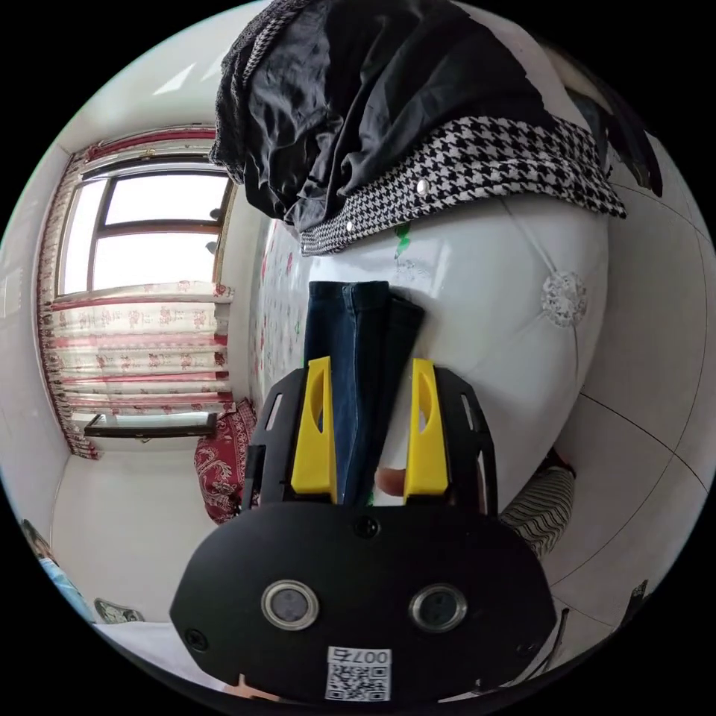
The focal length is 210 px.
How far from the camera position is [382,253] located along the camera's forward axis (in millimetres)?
274

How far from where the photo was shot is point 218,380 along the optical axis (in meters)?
2.171

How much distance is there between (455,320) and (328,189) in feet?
1.041

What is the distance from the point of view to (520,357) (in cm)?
13.7

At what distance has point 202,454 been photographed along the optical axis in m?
1.616

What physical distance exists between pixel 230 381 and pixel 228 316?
79.6 cm

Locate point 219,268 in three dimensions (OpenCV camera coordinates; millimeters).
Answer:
(-1518, -1048, 1802)

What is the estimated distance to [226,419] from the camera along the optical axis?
2127 millimetres

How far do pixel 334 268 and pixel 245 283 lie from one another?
2.165 metres

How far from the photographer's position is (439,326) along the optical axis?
20.0 cm

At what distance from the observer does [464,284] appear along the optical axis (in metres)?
0.173

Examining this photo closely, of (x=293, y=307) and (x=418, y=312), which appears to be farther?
(x=293, y=307)

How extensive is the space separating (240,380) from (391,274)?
261.9 centimetres

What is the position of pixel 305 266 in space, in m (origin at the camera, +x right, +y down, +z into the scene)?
(-0.166, -0.298, 0.576)

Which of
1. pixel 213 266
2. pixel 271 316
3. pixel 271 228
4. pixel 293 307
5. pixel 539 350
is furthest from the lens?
pixel 213 266

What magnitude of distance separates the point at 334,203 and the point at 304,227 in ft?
0.584

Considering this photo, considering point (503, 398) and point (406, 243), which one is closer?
point (503, 398)

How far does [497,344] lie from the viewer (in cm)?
15.2

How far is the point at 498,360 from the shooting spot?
0.151m

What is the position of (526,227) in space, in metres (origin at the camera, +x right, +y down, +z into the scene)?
(0.139, -0.114, 0.117)

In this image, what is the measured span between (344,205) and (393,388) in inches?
12.89

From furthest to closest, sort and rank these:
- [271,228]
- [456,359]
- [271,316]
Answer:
[271,228] > [271,316] > [456,359]

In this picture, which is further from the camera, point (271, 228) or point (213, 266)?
point (213, 266)
